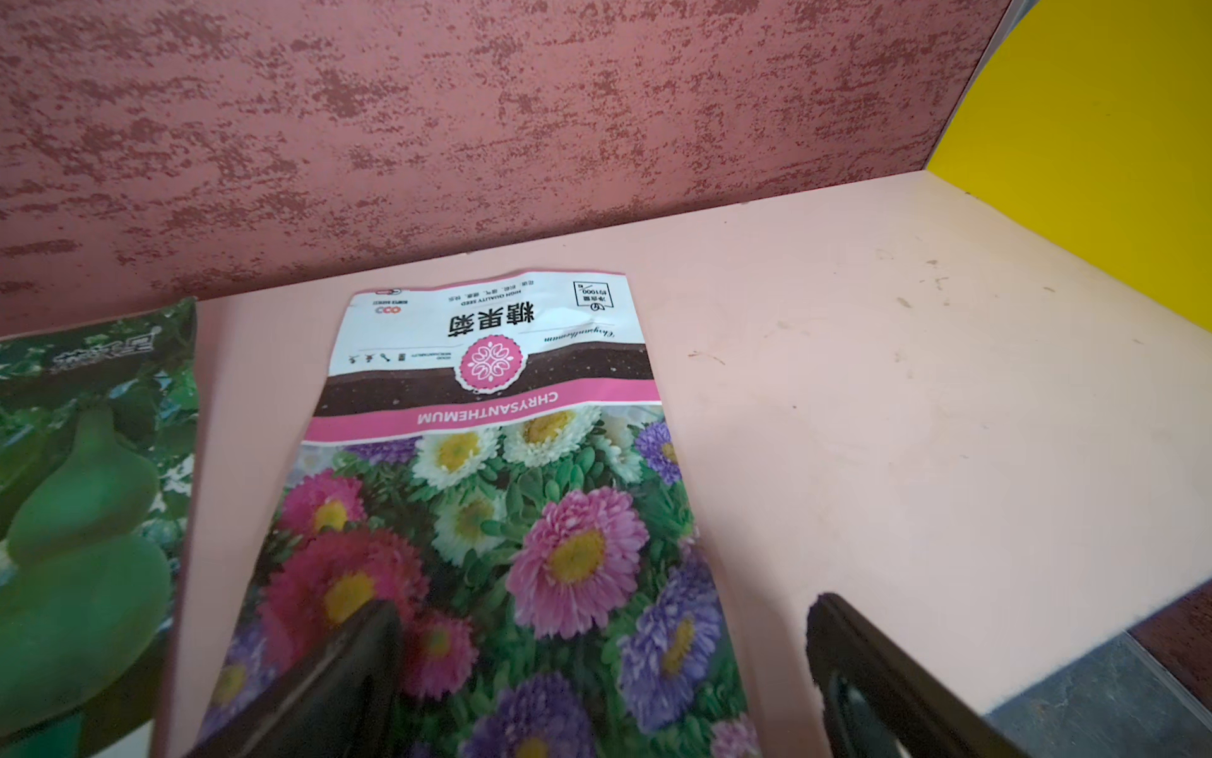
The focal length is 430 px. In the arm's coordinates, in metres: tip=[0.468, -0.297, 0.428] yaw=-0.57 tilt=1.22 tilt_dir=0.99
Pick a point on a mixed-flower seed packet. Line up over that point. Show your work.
Mixed-flower seed packet: at (486, 493)
Going straight down, the gripper lands at: (601, 622)
Offset right in the image ≈ -0.032 m
Offset up in the image ≈ 0.031 m
Image right, in the arm's axes = (cos(yaw), sin(yaw)) = (cos(-0.57), sin(-0.57)) = (0.842, -0.540)
Image up, in the arm's axes = (-sin(yaw), cos(yaw)) = (0.540, 0.842)
Move = offset right · image right + offset up · image up = -0.032 · (0.842, -0.540) + 0.031 · (0.540, 0.842) = (-0.010, 0.043) m
Target = tip + move = (0.468, -0.297) + (-0.010, 0.043) = (0.458, -0.254) m
Length of the move = √((-0.010)² + 0.043²) = 0.044 m
Lined up before moving (within 0.02 m)? 0.044 ≥ 0.02, so no
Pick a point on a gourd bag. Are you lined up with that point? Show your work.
Gourd bag: at (98, 393)
Going straight down, the gripper lands at: (601, 622)
Offset right in the image ≈ -0.155 m
Offset up in the image ≈ 0.059 m
Image right, in the arm's axes = (cos(yaw), sin(yaw)) = (cos(-0.57), sin(-0.57)) = (0.842, -0.540)
Image up, in the arm's axes = (-sin(yaw), cos(yaw)) = (0.540, 0.842)
Move = offset right · image right + offset up · image up = -0.155 · (0.842, -0.540) + 0.059 · (0.540, 0.842) = (-0.099, 0.133) m
Target = tip + move = (0.468, -0.297) + (-0.099, 0.133) = (0.369, -0.164) m
Length of the move = √((-0.099)² + 0.133²) = 0.166 m
Lined up (within 0.02 m)? 0.166 ≥ 0.02, so no
